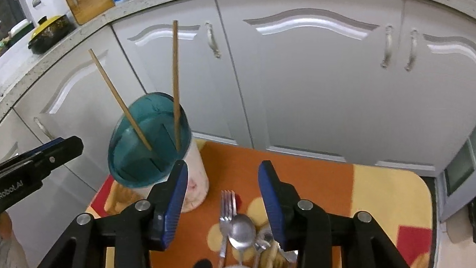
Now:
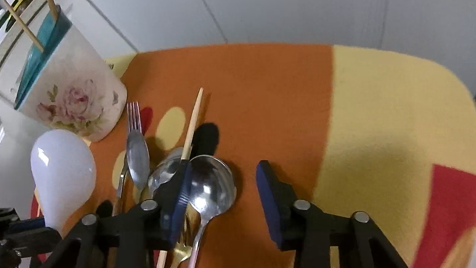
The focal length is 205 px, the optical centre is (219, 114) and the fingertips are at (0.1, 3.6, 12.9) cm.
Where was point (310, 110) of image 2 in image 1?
[340, 204]
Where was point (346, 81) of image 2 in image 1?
[359, 187]
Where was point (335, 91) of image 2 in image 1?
[353, 193]
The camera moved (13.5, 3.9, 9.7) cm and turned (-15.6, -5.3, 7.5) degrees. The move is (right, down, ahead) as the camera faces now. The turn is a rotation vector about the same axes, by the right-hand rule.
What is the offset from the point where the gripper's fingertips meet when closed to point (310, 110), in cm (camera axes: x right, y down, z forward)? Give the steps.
Same point in image 1: (340, 204)
Lens distortion: too large to triangulate
Estimated depth ≈ 13.3 cm
Right of the camera ≈ 6.3 cm
Down from the camera ≈ -0.3 cm
Offset = (right, down, depth) - fingertips = (6.3, -0.3, 13.3) - (0.1, 3.6, 12.9) = (6.2, -3.9, 0.4) cm
Would the fingertips close on that exact spot? no
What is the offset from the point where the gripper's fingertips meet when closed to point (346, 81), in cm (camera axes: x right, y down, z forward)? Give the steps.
Same point in image 1: (359, 187)
Lens distortion: too large to triangulate
Estimated depth ≈ 13.0 cm
Right of the camera ≈ 9.4 cm
Down from the camera ≈ -2.4 cm
Offset = (right, down, depth) - fingertips = (9.4, -2.4, 13.0) - (0.1, 3.6, 12.9) = (9.3, -6.0, 0.1) cm
Would the fingertips close on that exact spot? no
